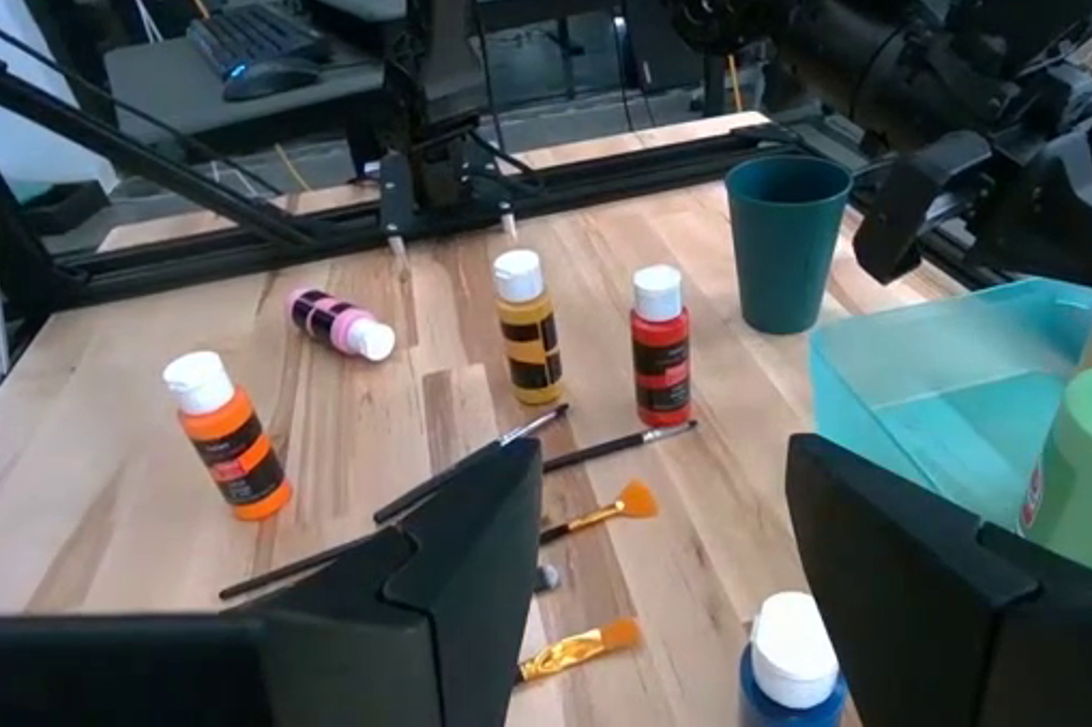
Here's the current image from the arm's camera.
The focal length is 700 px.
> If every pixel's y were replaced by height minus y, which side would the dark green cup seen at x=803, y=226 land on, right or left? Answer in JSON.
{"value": "right"}
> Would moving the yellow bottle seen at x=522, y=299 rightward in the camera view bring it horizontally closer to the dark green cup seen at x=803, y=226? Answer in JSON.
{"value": "yes"}
